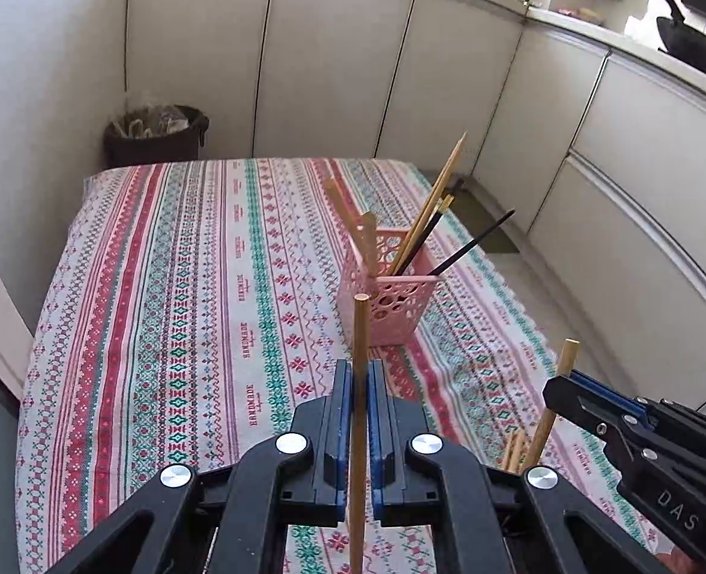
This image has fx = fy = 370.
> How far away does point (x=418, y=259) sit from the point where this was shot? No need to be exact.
36 cm
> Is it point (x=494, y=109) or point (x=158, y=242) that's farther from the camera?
point (x=494, y=109)
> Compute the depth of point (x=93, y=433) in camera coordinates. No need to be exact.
24 cm
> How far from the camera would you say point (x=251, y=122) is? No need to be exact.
99 cm
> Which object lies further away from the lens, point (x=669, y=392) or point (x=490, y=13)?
point (x=490, y=13)
